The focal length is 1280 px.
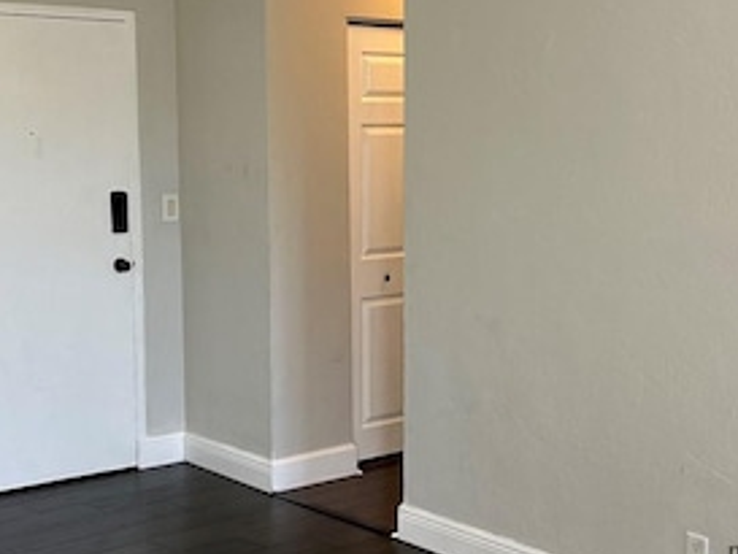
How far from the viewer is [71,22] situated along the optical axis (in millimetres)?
5070

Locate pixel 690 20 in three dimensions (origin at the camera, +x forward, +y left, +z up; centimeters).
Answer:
(344, -86, 69)

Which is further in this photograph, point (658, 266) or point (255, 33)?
point (255, 33)

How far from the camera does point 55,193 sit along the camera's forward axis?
5096 mm

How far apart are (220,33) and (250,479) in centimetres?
179

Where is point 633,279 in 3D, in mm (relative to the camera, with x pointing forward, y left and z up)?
(3652, -755, -8)

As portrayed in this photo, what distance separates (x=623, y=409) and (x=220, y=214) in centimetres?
211

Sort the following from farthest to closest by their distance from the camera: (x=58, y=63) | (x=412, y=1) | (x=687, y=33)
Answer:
(x=58, y=63), (x=412, y=1), (x=687, y=33)

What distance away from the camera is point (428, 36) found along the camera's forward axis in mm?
4213

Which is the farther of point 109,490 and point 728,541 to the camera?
point 109,490

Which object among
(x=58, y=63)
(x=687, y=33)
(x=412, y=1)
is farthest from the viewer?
(x=58, y=63)

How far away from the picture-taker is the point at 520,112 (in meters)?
3.94

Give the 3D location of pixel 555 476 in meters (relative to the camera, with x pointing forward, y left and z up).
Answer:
(3.95, -0.58, -0.62)

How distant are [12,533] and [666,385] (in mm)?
2442

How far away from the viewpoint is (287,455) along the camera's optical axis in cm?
512

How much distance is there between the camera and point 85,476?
531 cm

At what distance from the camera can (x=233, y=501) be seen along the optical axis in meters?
5.01

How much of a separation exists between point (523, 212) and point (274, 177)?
1317 millimetres

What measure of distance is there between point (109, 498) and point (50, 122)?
1.49 meters

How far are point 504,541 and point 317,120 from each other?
1.84 m

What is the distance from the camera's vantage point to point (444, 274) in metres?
4.26

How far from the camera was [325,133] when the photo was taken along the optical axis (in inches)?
200

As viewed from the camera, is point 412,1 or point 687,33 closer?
point 687,33
